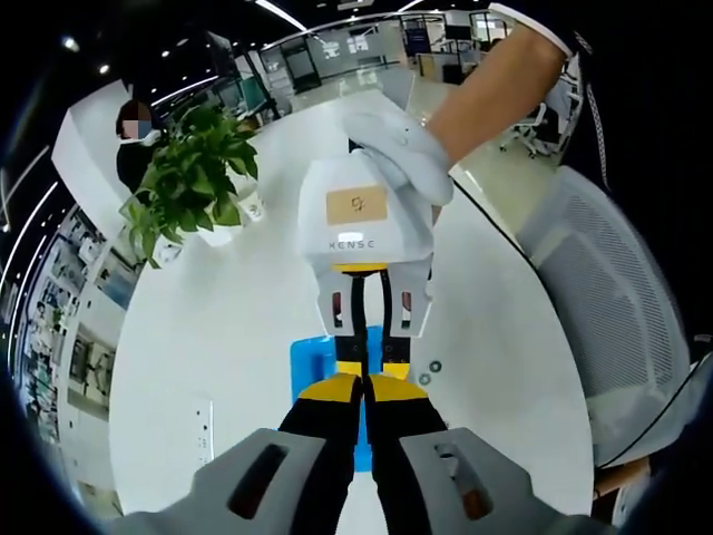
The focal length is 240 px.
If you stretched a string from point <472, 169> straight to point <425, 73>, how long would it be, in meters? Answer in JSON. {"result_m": 4.011}
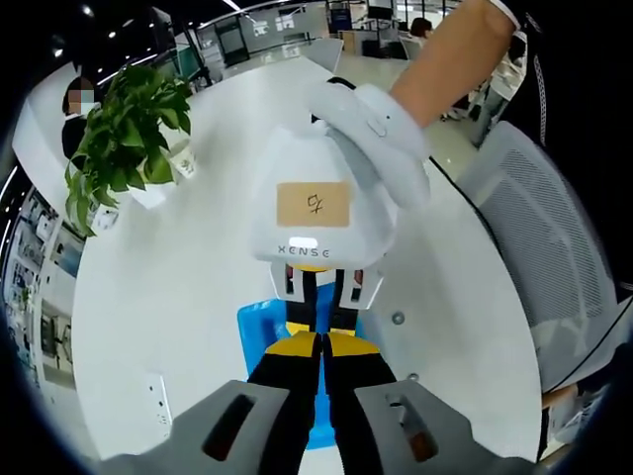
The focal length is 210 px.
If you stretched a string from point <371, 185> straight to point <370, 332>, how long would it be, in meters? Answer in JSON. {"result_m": 0.202}
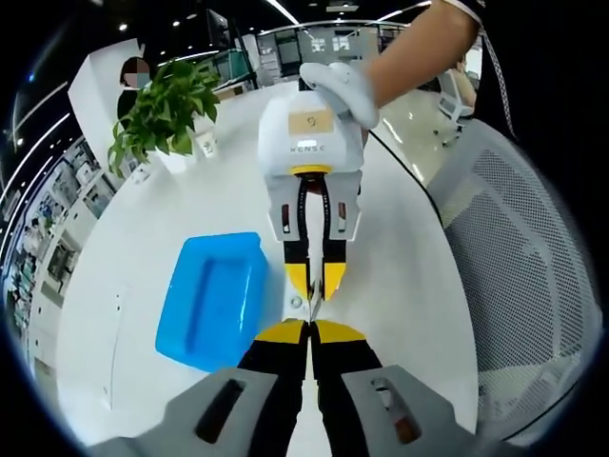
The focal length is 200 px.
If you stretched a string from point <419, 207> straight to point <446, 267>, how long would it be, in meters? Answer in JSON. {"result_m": 0.112}
